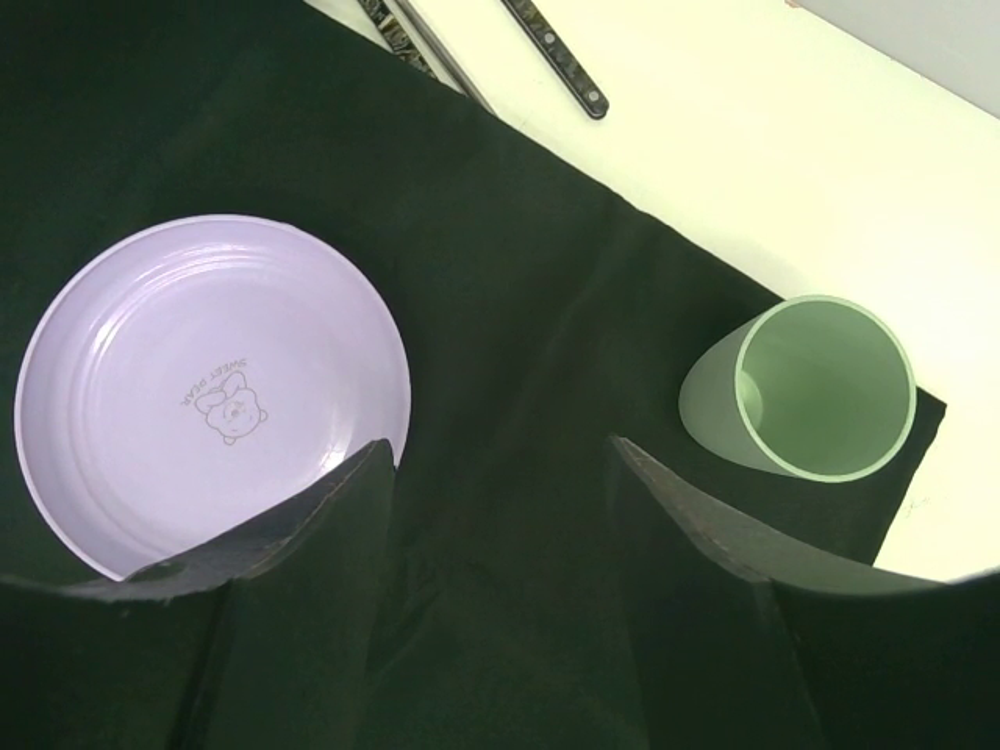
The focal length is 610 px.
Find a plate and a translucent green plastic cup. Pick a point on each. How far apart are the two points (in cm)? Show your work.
Plate: pixel (207, 371), depth ≈ 33.2 cm
Translucent green plastic cup: pixel (803, 394), depth ≈ 32.1 cm
Offset across the image ≈ 32.1 cm
Depth offset = 33.2 - 32.1 = 1.1 cm
Total distance = √(offset across the image² + depth offset²) = √(32.1² + 1.1²) = 32.1 cm
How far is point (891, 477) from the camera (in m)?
0.347
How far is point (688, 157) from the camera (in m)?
0.374
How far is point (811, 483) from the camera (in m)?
0.344
